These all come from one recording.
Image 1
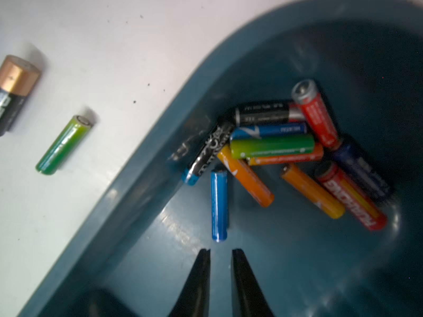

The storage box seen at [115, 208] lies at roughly 2 inches from the camera.
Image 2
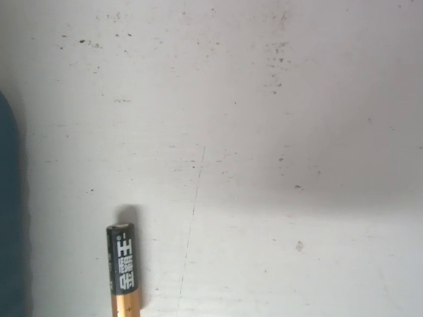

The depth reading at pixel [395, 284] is 6 inches.
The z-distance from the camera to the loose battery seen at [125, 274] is 6 inches.
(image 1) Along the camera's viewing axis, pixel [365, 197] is 4 inches out.
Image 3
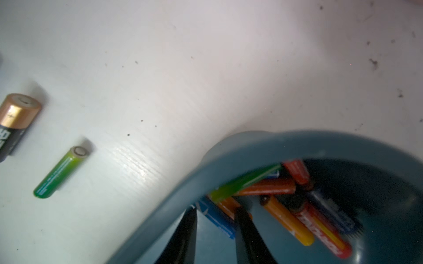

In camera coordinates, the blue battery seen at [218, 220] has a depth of 4 inches.
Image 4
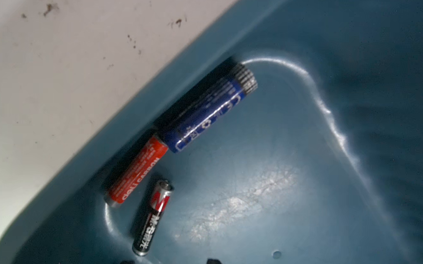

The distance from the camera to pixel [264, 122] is 5 inches.
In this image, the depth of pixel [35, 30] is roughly 3 inches.
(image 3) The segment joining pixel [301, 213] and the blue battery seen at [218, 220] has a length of 2 inches.
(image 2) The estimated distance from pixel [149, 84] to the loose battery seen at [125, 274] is 4 inches.
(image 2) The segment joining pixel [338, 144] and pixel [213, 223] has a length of 3 inches.
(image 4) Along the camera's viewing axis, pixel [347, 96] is 5 inches out.
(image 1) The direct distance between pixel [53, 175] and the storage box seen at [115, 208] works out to 4 inches.
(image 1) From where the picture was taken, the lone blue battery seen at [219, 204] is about 4 inches away.
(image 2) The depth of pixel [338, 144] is 6 inches.
